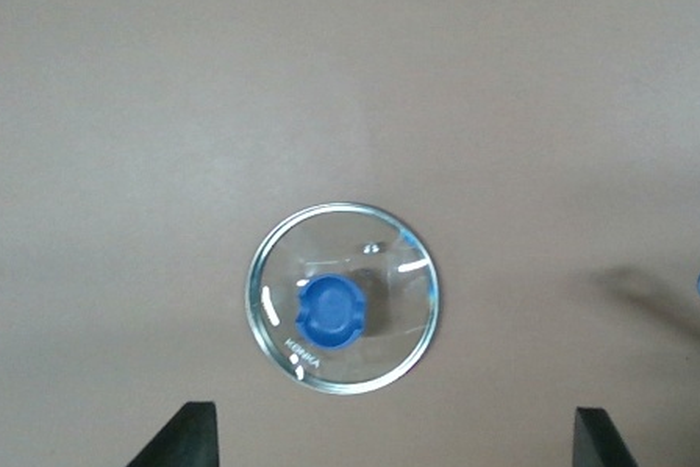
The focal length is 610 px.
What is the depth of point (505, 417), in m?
0.55
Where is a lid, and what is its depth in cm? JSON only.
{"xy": [344, 297], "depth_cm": 49.2}
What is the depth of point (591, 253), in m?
0.53
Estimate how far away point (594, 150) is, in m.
0.53
